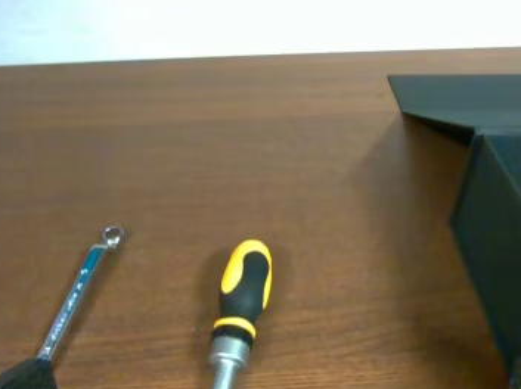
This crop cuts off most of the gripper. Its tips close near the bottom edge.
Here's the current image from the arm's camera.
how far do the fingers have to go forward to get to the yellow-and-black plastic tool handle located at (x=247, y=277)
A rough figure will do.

I'd say 17 centimetres.

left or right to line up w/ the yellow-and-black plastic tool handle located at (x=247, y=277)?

From what I can see, left.

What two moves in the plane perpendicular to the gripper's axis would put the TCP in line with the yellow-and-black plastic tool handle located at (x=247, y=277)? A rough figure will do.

The gripper should go 2 centimetres left and 9 centimetres down.

